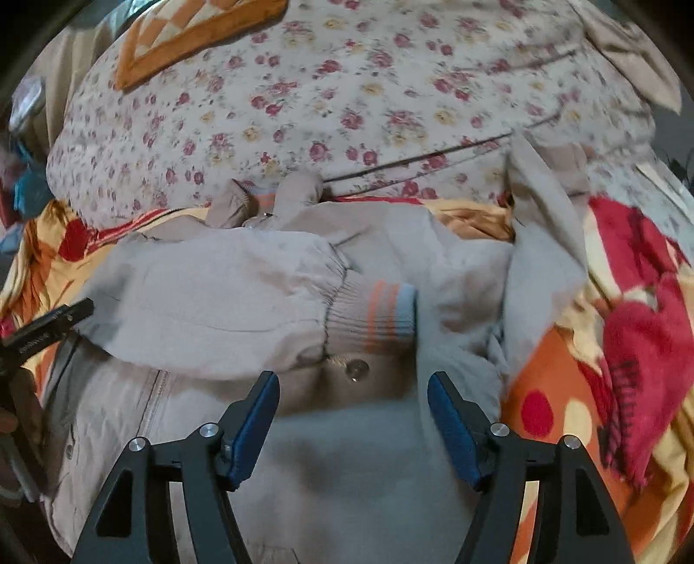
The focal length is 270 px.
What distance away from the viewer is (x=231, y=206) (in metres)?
0.29

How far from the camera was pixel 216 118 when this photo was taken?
29.4cm

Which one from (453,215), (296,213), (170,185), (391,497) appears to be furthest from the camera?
(170,185)

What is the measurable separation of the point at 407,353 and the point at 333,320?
0.05 m

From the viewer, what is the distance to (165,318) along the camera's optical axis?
165 mm

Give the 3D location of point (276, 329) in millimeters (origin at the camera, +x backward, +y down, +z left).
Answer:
(-147, 12, 41)

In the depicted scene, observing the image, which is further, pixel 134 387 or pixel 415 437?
pixel 134 387

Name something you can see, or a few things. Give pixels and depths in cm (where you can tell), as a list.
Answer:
- snap button [358, 371]: 15.4 cm
- red fringed cloth [638, 347]
- jacket [195, 300]

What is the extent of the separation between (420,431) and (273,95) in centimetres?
41.8

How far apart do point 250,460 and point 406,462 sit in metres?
0.08

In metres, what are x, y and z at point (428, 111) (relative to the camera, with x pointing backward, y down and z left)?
(-0.263, -0.249, -0.101)

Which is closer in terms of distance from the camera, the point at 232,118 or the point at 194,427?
the point at 194,427

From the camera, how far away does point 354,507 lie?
0.11 metres

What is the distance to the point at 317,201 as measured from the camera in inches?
10.39

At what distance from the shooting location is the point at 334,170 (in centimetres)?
30.9

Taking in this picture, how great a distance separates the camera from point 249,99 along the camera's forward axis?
0.28 meters

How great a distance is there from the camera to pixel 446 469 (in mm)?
111

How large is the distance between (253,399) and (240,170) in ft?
1.12
